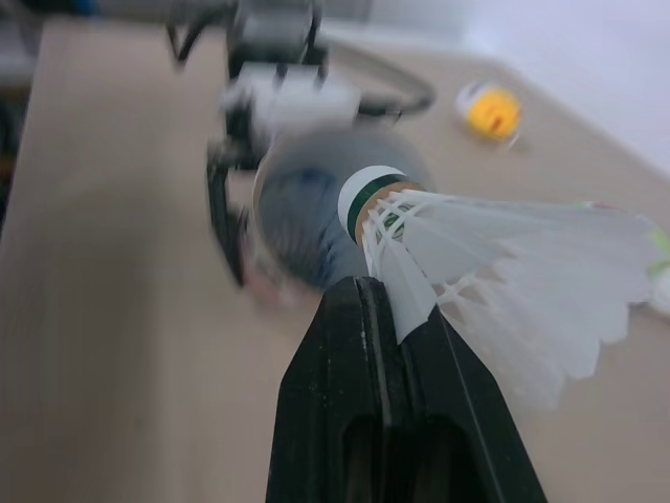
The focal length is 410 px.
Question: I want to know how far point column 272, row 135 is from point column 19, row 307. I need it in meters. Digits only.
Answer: 0.196

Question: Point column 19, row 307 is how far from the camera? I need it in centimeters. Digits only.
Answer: 25.3

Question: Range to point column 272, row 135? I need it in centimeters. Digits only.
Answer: 20.1

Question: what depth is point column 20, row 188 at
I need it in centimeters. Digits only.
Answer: 32.2

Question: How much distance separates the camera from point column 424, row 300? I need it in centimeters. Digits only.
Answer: 7.2

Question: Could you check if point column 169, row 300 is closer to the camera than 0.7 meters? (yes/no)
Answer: yes

